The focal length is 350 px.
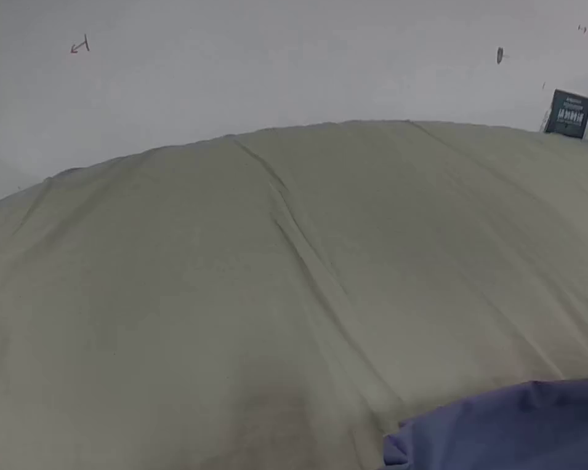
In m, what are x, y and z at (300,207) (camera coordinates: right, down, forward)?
(0.007, -0.031, 0.398)

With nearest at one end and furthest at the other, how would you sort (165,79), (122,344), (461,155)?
(122,344), (461,155), (165,79)

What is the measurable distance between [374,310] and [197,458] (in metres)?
0.16

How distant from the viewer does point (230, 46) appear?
0.71m

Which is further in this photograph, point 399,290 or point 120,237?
point 120,237

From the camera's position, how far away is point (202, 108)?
0.77 metres

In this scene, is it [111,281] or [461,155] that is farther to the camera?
[461,155]

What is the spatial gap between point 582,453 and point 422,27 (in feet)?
2.84

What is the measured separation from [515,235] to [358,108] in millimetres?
572

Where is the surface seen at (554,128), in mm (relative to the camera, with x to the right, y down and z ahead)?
(746, -381, 850)

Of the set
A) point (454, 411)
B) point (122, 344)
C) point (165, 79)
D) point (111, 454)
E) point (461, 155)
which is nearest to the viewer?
point (454, 411)

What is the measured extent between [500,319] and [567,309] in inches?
2.93

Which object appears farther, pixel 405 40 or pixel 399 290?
pixel 405 40

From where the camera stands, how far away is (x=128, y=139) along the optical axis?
2.563 feet

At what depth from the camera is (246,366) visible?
8.76 inches

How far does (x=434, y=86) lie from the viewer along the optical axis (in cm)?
78.9

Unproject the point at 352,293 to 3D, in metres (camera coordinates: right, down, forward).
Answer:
(0.046, 0.045, 0.270)

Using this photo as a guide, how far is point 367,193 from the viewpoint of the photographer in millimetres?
418

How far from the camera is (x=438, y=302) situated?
0.25 metres

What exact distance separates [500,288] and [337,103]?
0.65 m

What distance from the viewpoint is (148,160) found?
635 mm

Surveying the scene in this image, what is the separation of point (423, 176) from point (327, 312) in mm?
288

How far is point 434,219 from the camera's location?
0.36 metres
